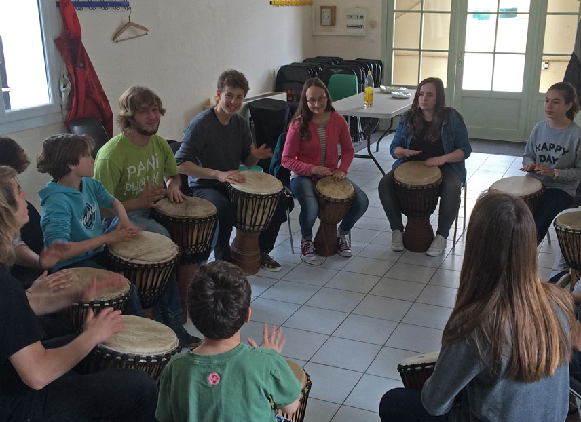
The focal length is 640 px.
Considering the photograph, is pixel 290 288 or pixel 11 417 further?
pixel 290 288

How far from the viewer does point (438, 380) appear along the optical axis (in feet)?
5.11

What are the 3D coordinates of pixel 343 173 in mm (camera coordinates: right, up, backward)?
(344, 241, -4141)

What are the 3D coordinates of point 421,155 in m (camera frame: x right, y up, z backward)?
(0.87, 0.37, -4.27)

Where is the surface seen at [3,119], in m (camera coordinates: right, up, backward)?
(-1.78, 0.57, -4.16)

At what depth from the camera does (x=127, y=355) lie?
2030mm

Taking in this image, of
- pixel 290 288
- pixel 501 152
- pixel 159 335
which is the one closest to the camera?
pixel 159 335

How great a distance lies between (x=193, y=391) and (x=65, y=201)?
1.37 m

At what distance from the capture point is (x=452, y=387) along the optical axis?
5.01 feet

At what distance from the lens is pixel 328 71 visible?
7344 mm

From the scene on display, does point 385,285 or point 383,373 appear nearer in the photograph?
point 383,373

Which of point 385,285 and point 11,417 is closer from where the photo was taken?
point 11,417

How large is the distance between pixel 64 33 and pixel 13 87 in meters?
0.50

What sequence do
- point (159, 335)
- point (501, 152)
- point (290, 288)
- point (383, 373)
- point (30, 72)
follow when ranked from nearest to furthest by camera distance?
point (159, 335) < point (383, 373) < point (290, 288) < point (30, 72) < point (501, 152)

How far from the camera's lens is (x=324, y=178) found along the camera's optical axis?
409 cm

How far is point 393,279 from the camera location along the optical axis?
3.86 metres

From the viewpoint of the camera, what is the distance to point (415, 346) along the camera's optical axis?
305cm

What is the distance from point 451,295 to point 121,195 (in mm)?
1874

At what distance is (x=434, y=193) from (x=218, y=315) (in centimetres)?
287

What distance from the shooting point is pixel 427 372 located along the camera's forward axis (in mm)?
1960

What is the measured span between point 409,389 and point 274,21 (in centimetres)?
603

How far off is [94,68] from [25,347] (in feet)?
11.2

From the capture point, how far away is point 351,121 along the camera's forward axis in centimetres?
689
